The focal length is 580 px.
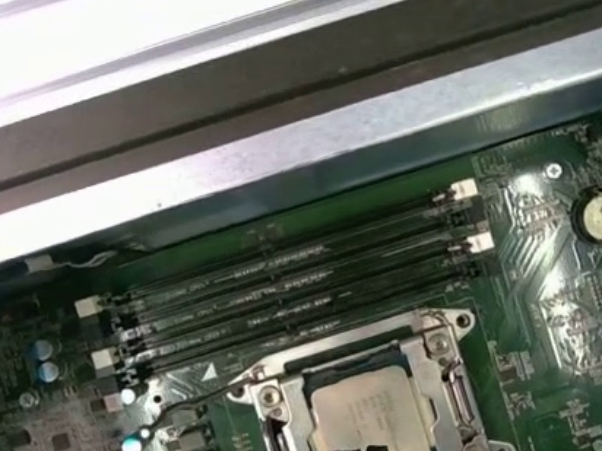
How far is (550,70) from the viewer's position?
0.269 ft

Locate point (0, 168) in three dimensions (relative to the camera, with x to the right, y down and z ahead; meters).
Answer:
(-0.043, -0.008, 0.084)

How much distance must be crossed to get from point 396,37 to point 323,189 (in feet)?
0.429

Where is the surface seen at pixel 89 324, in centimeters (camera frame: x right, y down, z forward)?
(-7.9, 3.7, 22.0)

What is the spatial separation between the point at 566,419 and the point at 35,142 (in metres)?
0.219

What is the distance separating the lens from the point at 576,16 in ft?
0.268

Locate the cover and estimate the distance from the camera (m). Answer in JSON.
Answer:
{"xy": [447, 384], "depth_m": 0.221}

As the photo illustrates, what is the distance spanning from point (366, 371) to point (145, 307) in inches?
3.56

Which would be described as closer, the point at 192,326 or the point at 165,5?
the point at 192,326

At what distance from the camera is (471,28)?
82mm

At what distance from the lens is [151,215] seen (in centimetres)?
8.6

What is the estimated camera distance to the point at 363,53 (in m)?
0.082

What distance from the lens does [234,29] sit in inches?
10.39

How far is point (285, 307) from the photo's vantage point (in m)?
0.229

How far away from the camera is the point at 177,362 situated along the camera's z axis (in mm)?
231

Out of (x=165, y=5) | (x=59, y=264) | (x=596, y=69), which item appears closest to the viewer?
(x=596, y=69)

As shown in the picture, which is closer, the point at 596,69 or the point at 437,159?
the point at 596,69

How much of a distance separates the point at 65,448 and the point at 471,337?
169mm
